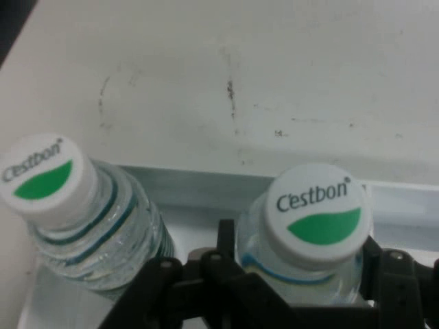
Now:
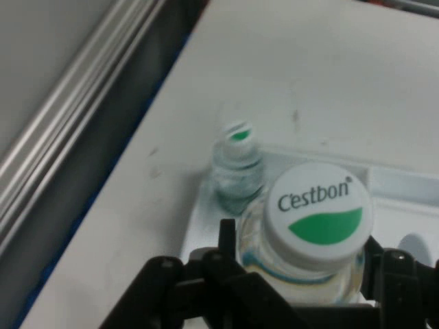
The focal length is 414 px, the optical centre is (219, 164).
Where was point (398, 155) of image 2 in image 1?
[399, 143]
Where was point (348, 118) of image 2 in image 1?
[314, 89]
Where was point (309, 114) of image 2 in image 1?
[251, 87]
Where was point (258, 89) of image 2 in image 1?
[166, 52]
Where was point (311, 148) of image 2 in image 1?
[258, 145]
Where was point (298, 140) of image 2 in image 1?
[237, 133]
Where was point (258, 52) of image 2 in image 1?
out of view
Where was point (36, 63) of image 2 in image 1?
out of view
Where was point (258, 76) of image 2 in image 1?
[165, 30]
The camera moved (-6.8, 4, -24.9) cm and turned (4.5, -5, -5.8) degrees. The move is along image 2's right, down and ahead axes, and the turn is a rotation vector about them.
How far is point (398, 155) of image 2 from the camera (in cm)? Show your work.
Match in image 1: (399, 143)
Lens distortion: small
Without the rotation = (399, 143) rotated by (-4.5, 5, 5.8) degrees = (444, 196)
Shift in x = 444 − 398 = 46 px
Pixels from centre = 444 − 219 = 225 px
Depth = (focal length × move right − pixels from centre × move ahead) / shift = (414 × (-6.8) − 225 × (-24.9)) / 46 = (-2815.2 − (-5602.5)) / 46 = 2787.3 / 46 = 60.6 cm
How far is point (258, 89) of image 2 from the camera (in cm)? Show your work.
Match in image 1: (166, 52)
Lens distortion: small
Without the rotation = (166, 52) rotated by (-4.5, 5, 5.8) degrees = (213, 84)
Shift in x = 213 − 258 = -45 px
Pixels from centre = 213 − 219 = -6 px
Depth = (focal length × move right − pixels from centre × move ahead) / shift = (414 × (-6.8) − (-6) × (-24.9)) / (-45) = (-2815.2 − 149.4) / (-45) = -2964.6 / (-45) = 65.9 cm
